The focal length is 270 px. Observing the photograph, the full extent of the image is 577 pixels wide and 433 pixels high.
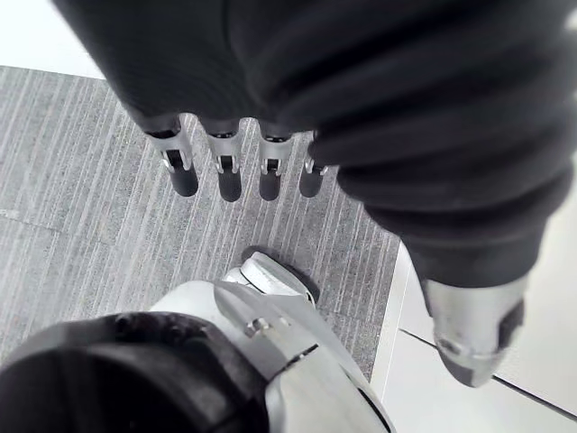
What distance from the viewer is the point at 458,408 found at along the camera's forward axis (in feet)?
0.875

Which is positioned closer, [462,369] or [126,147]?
[462,369]

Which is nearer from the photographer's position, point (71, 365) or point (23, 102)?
point (71, 365)

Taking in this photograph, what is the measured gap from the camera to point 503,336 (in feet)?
0.373

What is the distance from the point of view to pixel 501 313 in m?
0.094

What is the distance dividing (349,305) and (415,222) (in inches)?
21.89

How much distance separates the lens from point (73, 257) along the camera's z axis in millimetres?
636

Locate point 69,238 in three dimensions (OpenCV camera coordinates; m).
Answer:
(-0.538, 0.034, 0.644)

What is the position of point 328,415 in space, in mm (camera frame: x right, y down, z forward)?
(12, 74, 106)

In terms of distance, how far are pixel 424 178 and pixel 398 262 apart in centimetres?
56.9

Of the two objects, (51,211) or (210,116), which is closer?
(210,116)

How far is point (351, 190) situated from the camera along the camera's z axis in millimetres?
78

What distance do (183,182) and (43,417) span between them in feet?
0.387

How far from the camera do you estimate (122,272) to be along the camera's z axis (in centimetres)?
62.4

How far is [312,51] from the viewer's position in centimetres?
4.7

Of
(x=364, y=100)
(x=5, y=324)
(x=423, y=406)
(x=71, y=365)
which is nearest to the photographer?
(x=364, y=100)

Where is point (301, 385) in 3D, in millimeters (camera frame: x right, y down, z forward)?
(2, 62, 105)

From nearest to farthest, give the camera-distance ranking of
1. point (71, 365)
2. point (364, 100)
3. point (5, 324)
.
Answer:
point (364, 100) → point (71, 365) → point (5, 324)

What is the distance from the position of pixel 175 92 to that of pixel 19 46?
0.969 m

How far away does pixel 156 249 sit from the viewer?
628 mm

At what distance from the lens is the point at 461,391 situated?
0.270 m

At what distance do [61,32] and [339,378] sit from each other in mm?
877
